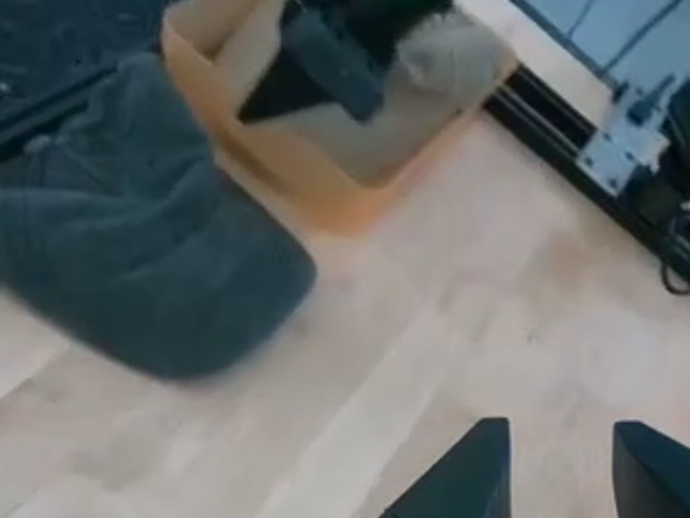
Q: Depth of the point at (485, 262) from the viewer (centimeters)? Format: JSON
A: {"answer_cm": 58.6}
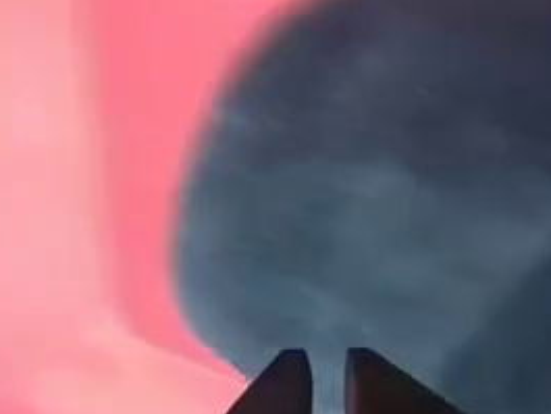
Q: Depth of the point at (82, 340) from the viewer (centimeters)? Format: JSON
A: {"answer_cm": 27.5}
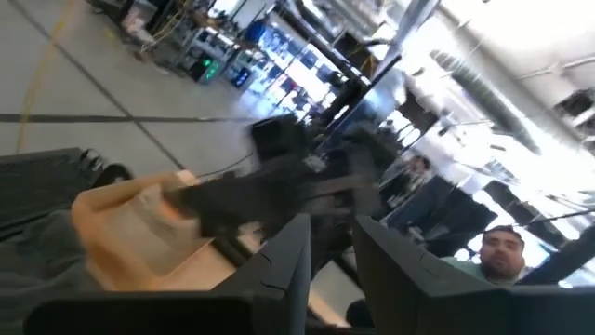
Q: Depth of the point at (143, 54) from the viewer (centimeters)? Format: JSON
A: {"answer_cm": 415.8}
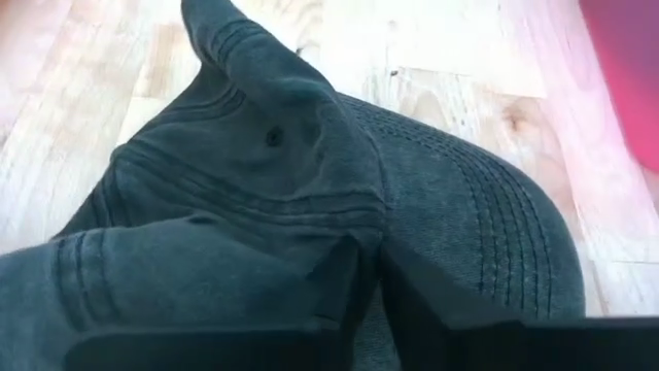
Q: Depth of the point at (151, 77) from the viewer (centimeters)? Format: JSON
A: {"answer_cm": 16.8}
